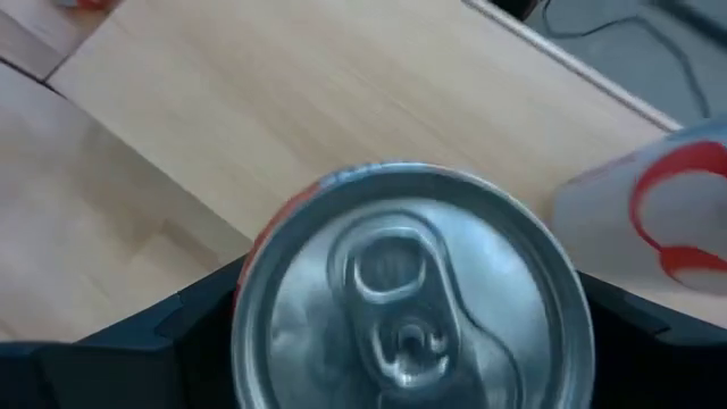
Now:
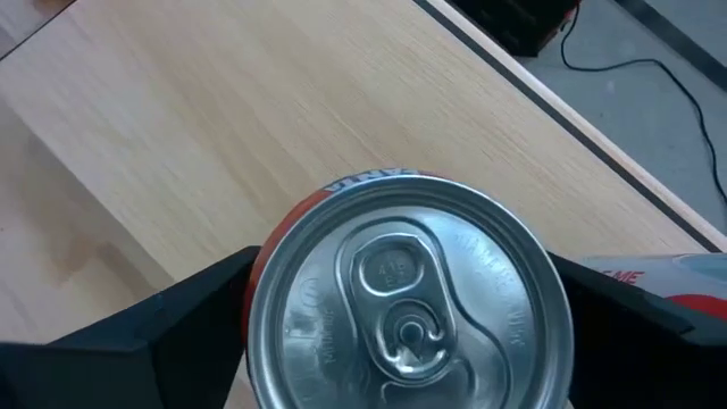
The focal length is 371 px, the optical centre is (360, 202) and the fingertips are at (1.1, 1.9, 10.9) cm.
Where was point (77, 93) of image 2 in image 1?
[132, 84]
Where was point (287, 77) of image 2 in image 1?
[317, 52]
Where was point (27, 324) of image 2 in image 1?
[107, 298]
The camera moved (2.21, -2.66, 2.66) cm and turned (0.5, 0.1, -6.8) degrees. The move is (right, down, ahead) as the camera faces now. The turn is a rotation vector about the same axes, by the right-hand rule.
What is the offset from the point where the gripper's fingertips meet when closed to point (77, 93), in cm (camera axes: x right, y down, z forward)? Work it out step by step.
In image 1: (132, 84)
Lens distortion: small
Corrected for the turn = (132, 84) rotated by (-0.5, -0.1, 6.8) degrees = (147, 61)
Disparity in x = 147 − 77 = 70 px
Pixels from centre = 147 − 360 = -213 px
Depth = (focal length × move right − pixels from centre × move ahead) / disparity = (371 × 2.21 − (-213) × 2.66) / 70 = (819.91 − (-566.58)) / 70 = 1386.49 / 70 = 19.8 cm
Right of the camera ≈ -15.3 cm
Down from the camera ≈ -5.9 cm
From the fingertips = (right, down, depth) − fingertips = (-15.3, -5.9, 19.8) − (1.1, 1.9, 10.9) = (-16.4, -7.8, 8.9) cm
Between the fingers? no
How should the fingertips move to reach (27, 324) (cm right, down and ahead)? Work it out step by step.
In image 1: (107, 298)
Lens distortion: small
Corrected for the turn = (107, 298) rotated by (-0.5, -0.1, 6.8) degrees = (96, 271)
Disparity in x = 96 − 27 = 69 px
Pixels from centre = 96 − 360 = -264 px
Depth = (focal length × move right − pixels from centre × move ahead) / disparity = (371 × 2.21 − (-264) × 2.66) / 69 = (819.91 − (-702.24)) / 69 = 1522.15 / 69 = 22.1 cm
Right of the camera ≈ -20.1 cm
Down from the camera ≈ 7.4 cm
From the fingertips = (right, down, depth) − fingertips = (-20.1, 7.4, 22.1) − (1.1, 1.9, 10.9) = (-21.2, 5.5, 11.2) cm
Between the fingers? no
